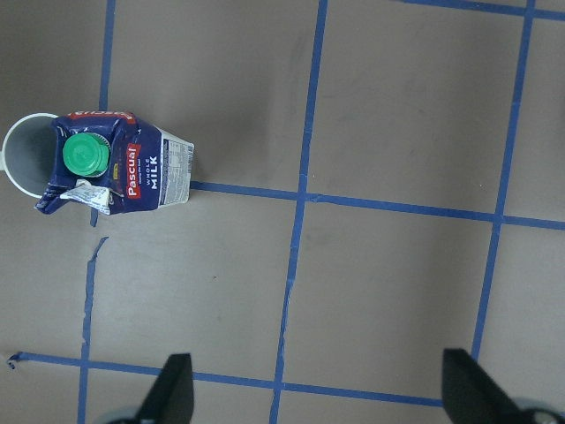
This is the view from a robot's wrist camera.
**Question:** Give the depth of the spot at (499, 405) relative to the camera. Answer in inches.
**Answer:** 4.3 inches

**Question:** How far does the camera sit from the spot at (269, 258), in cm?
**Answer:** 50.0 centimeters

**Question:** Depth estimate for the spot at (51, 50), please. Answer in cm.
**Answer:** 47.5 centimeters

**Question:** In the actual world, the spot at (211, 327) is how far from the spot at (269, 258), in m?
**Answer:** 0.114 meters

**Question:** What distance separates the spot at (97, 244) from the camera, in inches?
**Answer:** 19.7 inches

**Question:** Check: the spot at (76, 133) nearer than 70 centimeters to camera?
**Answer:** yes

